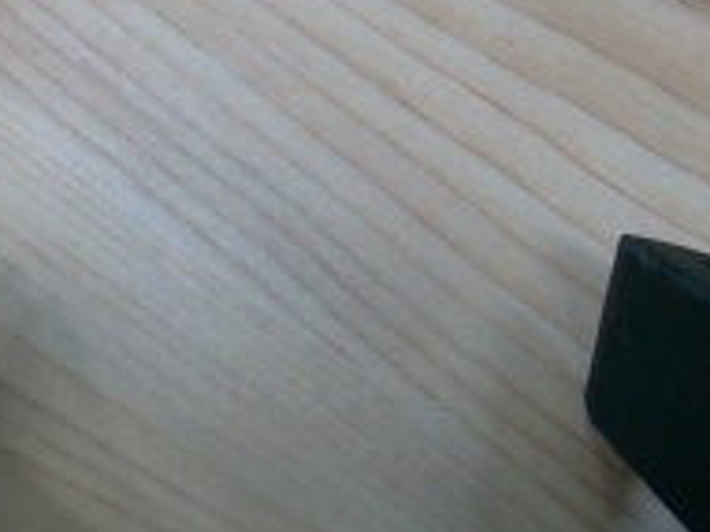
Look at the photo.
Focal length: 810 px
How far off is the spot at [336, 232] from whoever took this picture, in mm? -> 115mm
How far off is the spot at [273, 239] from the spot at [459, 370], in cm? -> 3.0cm
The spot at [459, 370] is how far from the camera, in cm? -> 10.9cm
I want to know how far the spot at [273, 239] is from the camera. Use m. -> 0.112m
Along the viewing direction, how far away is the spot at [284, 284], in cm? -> 11.0cm
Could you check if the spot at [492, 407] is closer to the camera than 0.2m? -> yes
